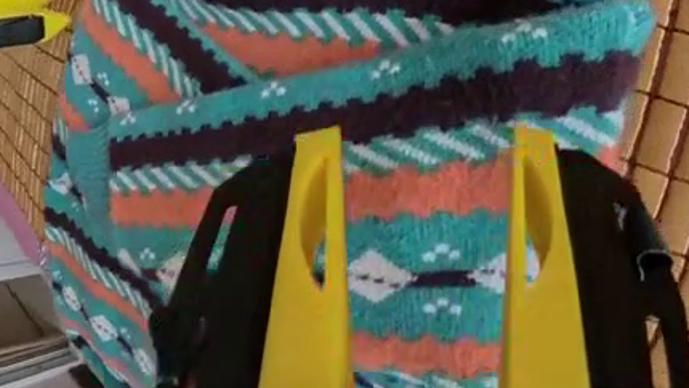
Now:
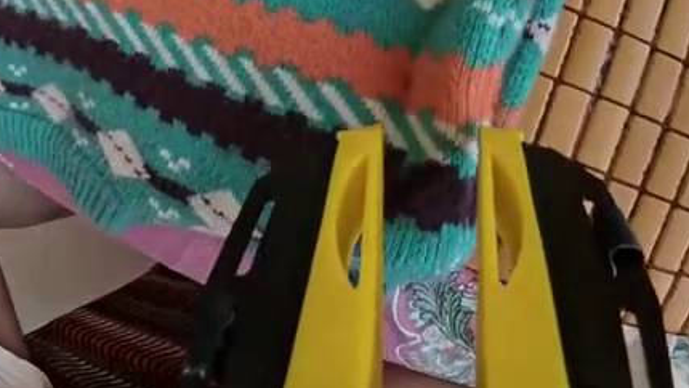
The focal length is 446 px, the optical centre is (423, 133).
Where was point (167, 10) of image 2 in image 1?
out of view
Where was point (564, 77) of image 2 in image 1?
out of view
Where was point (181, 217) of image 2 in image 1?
out of view
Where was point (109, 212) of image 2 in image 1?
out of view
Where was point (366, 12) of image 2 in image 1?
out of view
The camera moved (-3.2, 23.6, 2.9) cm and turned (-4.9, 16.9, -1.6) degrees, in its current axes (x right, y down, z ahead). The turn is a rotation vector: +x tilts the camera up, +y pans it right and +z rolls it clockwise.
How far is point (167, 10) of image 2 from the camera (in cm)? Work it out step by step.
In image 1: out of view, so can't triangulate
Estimated depth ≈ 20.9 cm
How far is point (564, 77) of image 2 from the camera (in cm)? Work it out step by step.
In image 1: out of view, so can't triangulate
Estimated depth ≈ 24.0 cm
